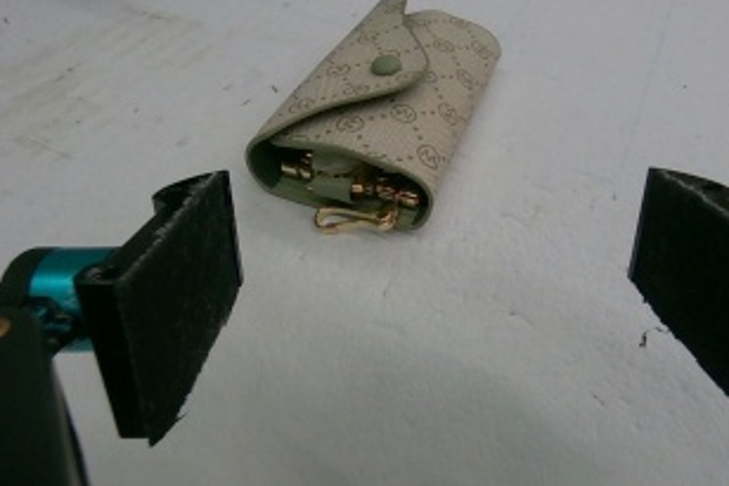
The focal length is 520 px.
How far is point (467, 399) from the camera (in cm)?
13.0
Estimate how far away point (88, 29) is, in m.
0.252
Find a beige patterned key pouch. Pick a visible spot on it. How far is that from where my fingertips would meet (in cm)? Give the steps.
Where the fingertips would meet: at (435, 257), depth ~ 11.2 cm
Beige patterned key pouch: at (351, 150), depth ~ 15.5 cm
Forward = object depth - fingertip depth = 15.5 - 11.2 = 4.3 cm
Right of the fingertips ~ -2.2 cm
Down from the fingertips ~ -2.9 cm
Distance = sqrt(forward**2 + right**2 + down**2) = sqrt(4.3**2 + (-2.2)**2 + (-2.9)**2) = 5.6 cm
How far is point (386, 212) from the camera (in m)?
0.163
